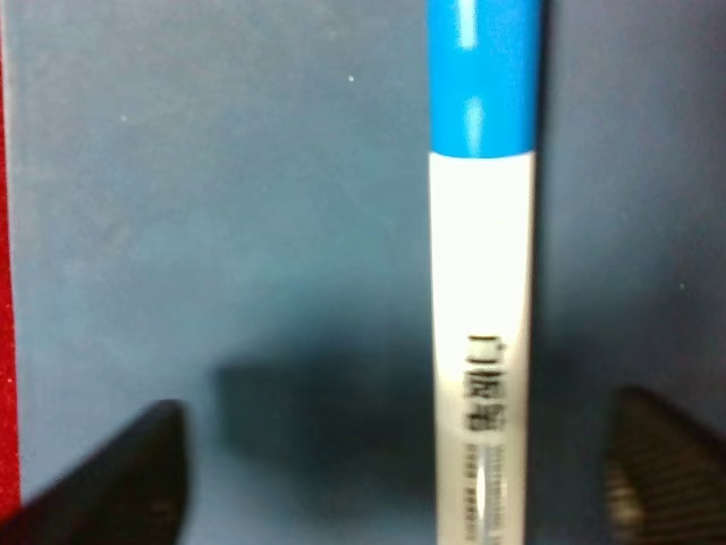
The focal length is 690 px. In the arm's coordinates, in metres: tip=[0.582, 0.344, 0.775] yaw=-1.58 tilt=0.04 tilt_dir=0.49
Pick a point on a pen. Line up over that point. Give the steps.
Pen: at (482, 284)
Going straight down, the gripper lands at: (387, 410)
Gap right in the picture ≈ 0.016 m
Gap up in the picture ≈ 0.031 m
Picture right, in the arm's axes = (cos(yaw), sin(yaw)) = (cos(-1.58), sin(-1.58)) = (-0.009, -1.000)
Picture up, in the arm's axes = (-sin(yaw), cos(yaw)) = (1.000, -0.009)
Move = gap right × picture right + gap up × picture up = 0.016 × (-0.009, -1.000) + 0.031 × (1.000, -0.009) = (0.031, -0.016) m
Target = tip + move = (0.582, 0.344) + (0.031, -0.016) = (0.613, 0.328) m
Distance to move = √(0.031² + (-0.016)²) = 0.035 m
Lined up already (within 0.02 m)? 0.035 ≥ 0.02, so no
